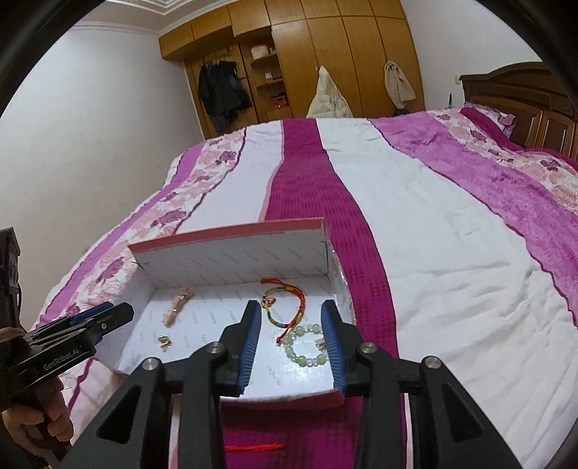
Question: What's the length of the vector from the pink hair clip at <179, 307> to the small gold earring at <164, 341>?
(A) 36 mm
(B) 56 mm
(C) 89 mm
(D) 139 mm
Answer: (B)

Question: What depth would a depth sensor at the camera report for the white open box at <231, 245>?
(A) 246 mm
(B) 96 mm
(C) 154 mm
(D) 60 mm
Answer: (A)

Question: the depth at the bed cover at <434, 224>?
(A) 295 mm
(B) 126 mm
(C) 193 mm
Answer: (A)

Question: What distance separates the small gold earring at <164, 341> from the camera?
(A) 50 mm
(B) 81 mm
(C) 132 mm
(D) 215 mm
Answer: (D)

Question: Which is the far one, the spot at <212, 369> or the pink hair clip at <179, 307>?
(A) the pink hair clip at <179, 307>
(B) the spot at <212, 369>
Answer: (A)

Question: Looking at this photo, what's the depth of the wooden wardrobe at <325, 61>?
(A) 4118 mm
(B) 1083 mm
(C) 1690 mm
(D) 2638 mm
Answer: (C)

